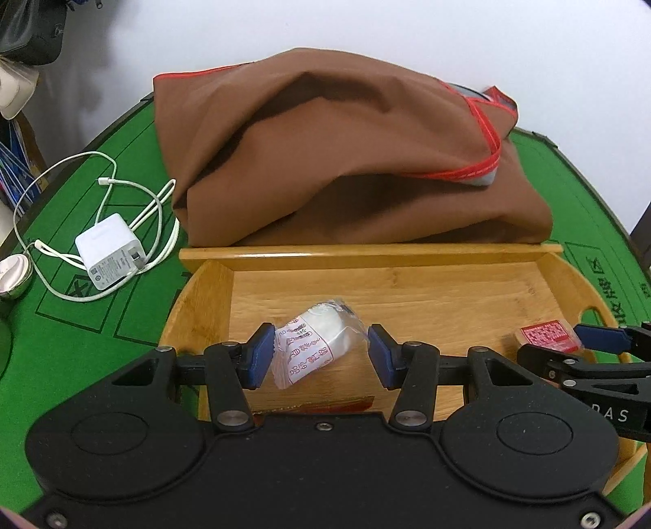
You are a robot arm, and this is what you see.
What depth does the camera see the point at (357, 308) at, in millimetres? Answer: 215 millimetres
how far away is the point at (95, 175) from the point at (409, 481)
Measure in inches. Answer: 18.5 inches
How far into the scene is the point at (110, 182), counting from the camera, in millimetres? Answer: 305 millimetres
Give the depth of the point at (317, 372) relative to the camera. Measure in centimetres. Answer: 18.1 centimetres
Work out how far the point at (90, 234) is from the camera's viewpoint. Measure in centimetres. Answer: 21.6 centimetres
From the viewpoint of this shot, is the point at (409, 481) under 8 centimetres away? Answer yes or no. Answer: yes
